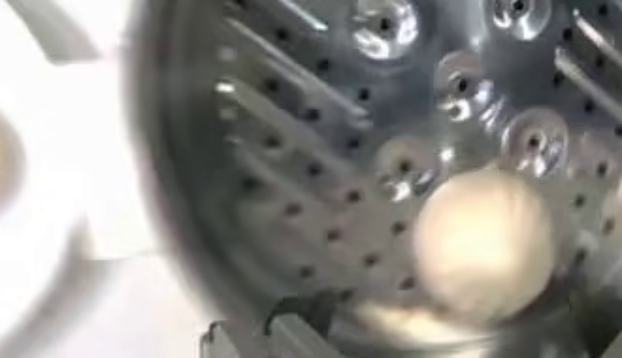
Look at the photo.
How far away does pixel 19,130 sit from the point where this was shot? Give it in cm.

46.0cm

How long would a straight line from pixel 2,221 to pixel 14,42 be? Give it in cm.

12.4cm

Please tell me the depth of pixel 14,42 as seen from the camera. Give it in cm.

43.9cm

Is it pixel 147,317 or pixel 142,144 that's closer to the camera?

pixel 142,144

Work out how far pixel 2,221 is from the camera's viewpoint. Give it in cm.

47.3cm

dist pixel 142,144 to pixel 147,317? Give it in cm.

24.6cm

Where along the depth axis is pixel 2,251, counting from the camera? Give it in cm.

47.7cm

What's the depth of pixel 95,300 in this frame? Give it in cm.

48.3cm

